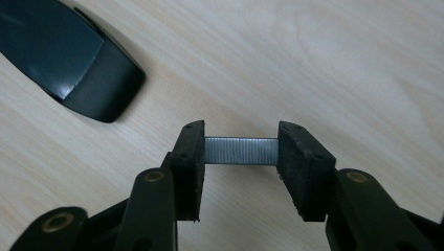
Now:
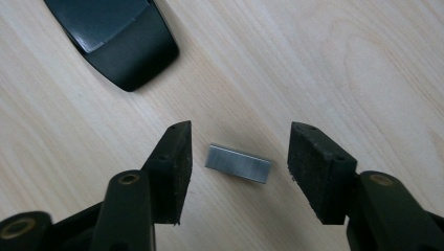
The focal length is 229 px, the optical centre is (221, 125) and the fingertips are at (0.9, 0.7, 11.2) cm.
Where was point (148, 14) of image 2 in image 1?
[106, 49]
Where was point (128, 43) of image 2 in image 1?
[96, 80]
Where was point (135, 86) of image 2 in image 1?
[115, 116]
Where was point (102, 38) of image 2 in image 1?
[72, 82]
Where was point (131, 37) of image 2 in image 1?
[97, 74]
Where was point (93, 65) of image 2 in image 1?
[71, 108]
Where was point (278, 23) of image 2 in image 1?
[226, 22]
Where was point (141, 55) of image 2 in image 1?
[111, 87]
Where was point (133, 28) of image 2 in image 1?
[97, 66]
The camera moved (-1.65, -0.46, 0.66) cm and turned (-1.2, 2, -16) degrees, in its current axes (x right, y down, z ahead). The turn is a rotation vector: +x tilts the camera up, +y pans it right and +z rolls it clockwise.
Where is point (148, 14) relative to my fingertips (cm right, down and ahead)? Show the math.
Match in image 1: (106, 49)
Lens distortion: small
Without the rotation = (106, 49) rotated by (1.2, -2, 16) degrees = (122, 12)
Shift in x = 122 - 148 = -26 px
Pixels from centre = 122 - 221 = -99 px
Depth = (focal length × move right - pixels from centre × move ahead) / shift = (229 × (-1.65) - (-99) × 0.66) / (-26) = (-377.85 - (-65.34)) / (-26) = -312.51 / (-26) = 12.0 cm
Right of the camera = (x - centre x) × depth / focal length = (148 - 221) × 12.0 / 229 = -3.8 cm
Down from the camera = (y - centre y) × depth / focal length = (14 - 125) × 12.0 / 229 = -5.8 cm
Offset = (right, down, depth) - fingertips = (-3.8, -5.8, 12.0) - (0.9, 0.7, 11.2) = (-4.7, -6.5, 0.8) cm
Between the fingers? no
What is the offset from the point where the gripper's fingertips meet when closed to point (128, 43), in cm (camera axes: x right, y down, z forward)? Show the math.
Match in image 1: (96, 80)
Lens distortion: small
Without the rotation = (96, 80) rotated by (1.2, -2, 16) degrees = (103, 39)
Shift in x = 103 - 128 = -25 px
Pixels from centre = 103 - 221 = -118 px
Depth = (focal length × move right - pixels from centre × move ahead) / shift = (229 × (-1.65) - (-118) × 0.66) / (-25) = (-377.85 - (-77.88)) / (-25) = -299.97 / (-25) = 12.0 cm
Right of the camera = (x - centre x) × depth / focal length = (128 - 221) × 12.0 / 229 = -4.9 cm
Down from the camera = (y - centre y) × depth / focal length = (43 - 125) × 12.0 / 229 = -4.3 cm
Offset = (right, down, depth) - fingertips = (-4.9, -4.3, 12.0) - (0.9, 0.7, 11.2) = (-5.8, -5.0, 0.8) cm
Between the fingers? no
